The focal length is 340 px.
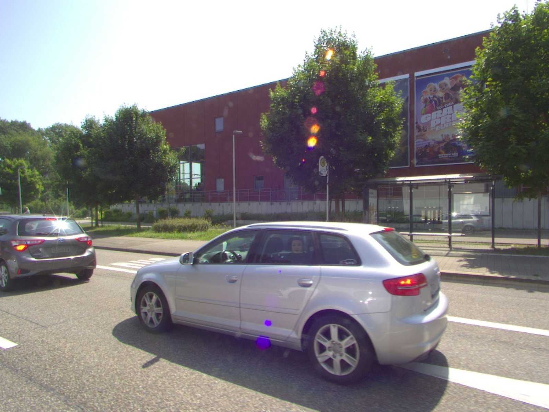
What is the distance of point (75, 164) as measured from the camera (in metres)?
25.4

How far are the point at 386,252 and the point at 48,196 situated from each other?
95.0m

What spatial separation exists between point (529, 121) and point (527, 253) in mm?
3892

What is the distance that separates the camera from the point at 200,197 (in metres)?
37.2

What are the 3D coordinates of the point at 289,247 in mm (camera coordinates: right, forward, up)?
(211, 4492, -538)

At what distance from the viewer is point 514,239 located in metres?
14.4

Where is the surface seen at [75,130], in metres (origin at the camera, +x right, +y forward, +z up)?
(-14.72, 25.75, 5.35)

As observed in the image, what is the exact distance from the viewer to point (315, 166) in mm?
14050

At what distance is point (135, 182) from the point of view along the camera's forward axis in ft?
74.4

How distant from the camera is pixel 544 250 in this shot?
10.6m

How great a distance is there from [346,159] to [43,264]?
9.62 m

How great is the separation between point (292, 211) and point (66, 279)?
2029cm

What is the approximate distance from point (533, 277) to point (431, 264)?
226 inches

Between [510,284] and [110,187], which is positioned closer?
[510,284]

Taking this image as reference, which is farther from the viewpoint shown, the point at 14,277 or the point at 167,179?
the point at 167,179

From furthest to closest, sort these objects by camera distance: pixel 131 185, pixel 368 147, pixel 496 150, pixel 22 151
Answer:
pixel 22 151
pixel 131 185
pixel 368 147
pixel 496 150

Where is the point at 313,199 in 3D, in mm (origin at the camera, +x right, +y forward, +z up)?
(3266, 28130, 522)

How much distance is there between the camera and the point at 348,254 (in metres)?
3.32

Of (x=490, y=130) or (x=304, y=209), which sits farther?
(x=304, y=209)

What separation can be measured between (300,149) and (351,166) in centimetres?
255

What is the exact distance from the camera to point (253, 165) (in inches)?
1246

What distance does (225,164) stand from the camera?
3351cm

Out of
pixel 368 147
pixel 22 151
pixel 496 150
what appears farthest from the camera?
pixel 22 151
